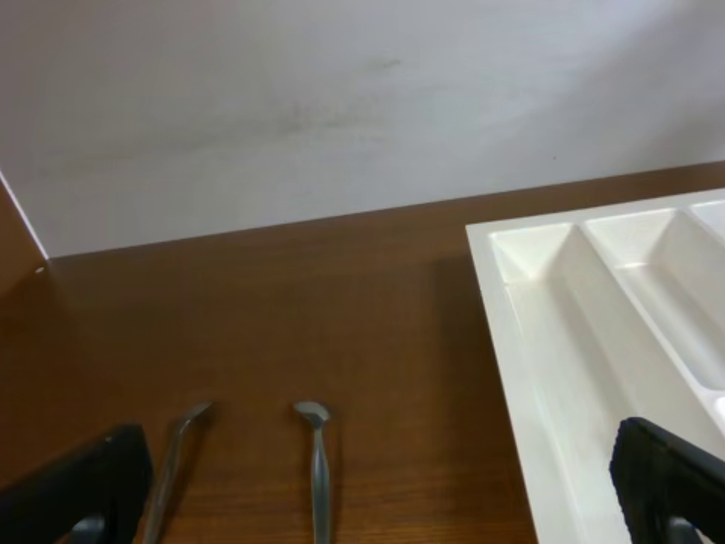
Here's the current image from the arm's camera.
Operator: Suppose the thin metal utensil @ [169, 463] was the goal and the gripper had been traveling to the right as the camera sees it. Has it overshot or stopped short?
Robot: overshot
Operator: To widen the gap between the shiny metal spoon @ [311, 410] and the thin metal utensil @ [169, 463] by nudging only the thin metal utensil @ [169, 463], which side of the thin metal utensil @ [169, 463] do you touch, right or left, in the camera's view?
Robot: right
